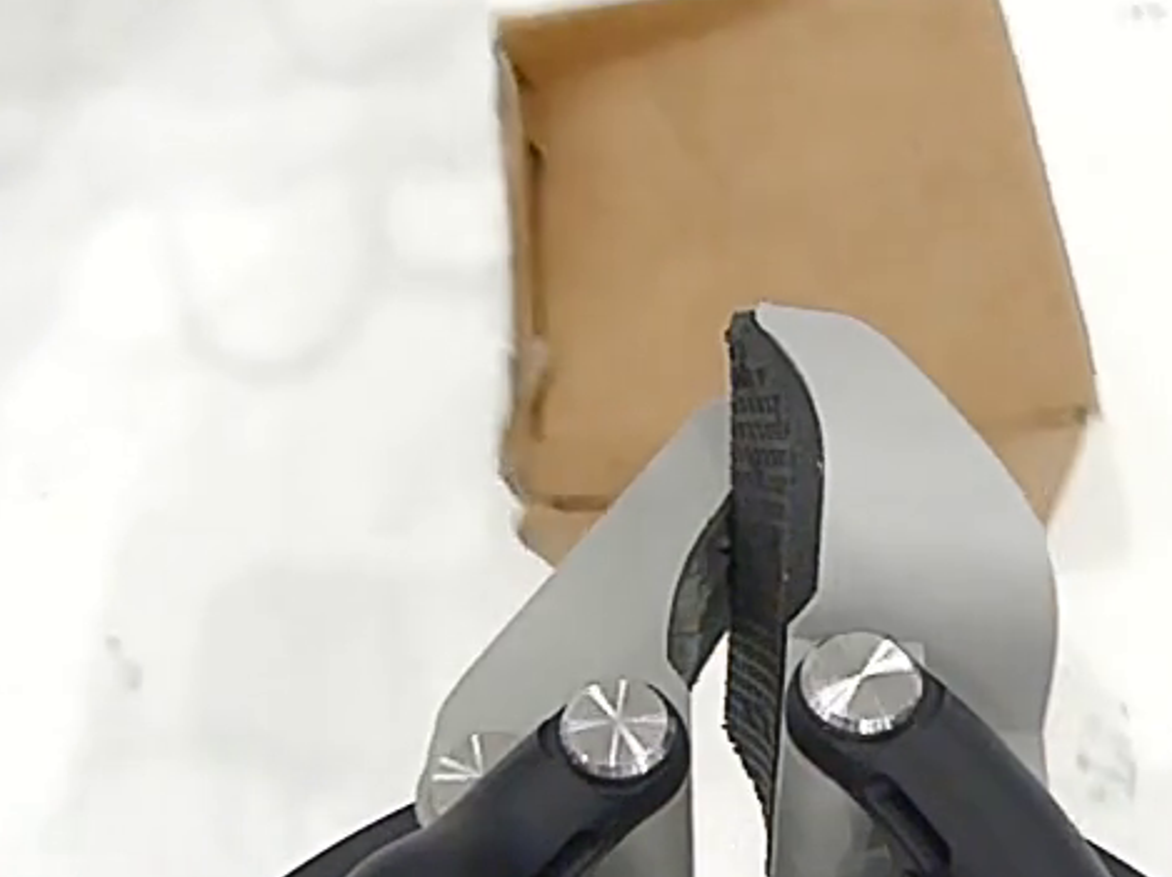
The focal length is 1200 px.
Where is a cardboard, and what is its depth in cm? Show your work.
Position in the image: (830, 143)
Edge pixels: (514, 274), (1057, 227)
Apparent span = sqrt((1057 - 514)^2 + (274 - 227)^2) = 545 px
Physical span: about 8.1 cm
Depth = focal length * physical span / apparent span = 1200 * 8.1 / 545 = 17.8 cm
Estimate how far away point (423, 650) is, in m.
0.240
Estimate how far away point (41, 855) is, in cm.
23.7
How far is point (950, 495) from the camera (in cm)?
9.7
